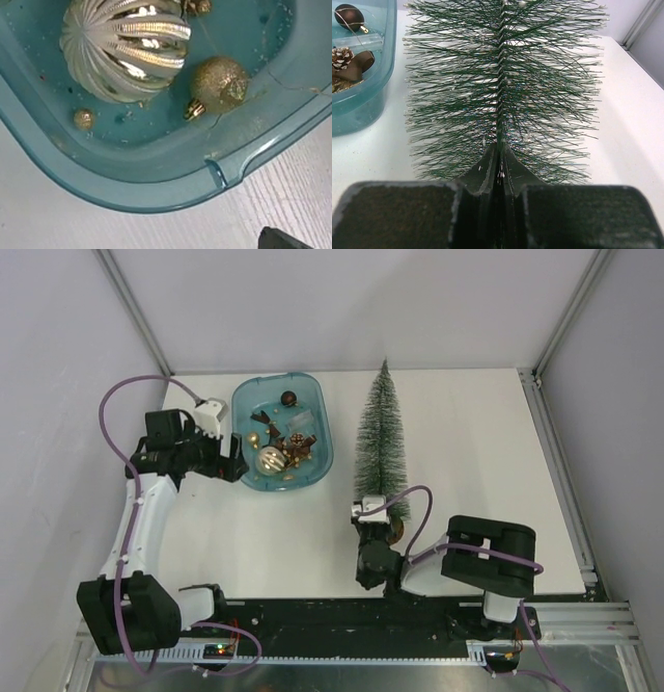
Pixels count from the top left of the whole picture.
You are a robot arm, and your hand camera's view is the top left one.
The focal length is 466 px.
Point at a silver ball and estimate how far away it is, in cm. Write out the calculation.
Position in the image: (125, 32)
Edge pixels: (65, 11), (183, 63)
Span in pixels = √((183 - 65)² + (63 - 11)²) = 129 px
Actual span ≈ 7.2 cm
Distance from the camera = focal length · actual span / span in pixels = 466 · 7.2 / 129 = 26.0 cm
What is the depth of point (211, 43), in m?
0.326
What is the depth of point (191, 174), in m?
0.246
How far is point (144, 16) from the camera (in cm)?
25.5
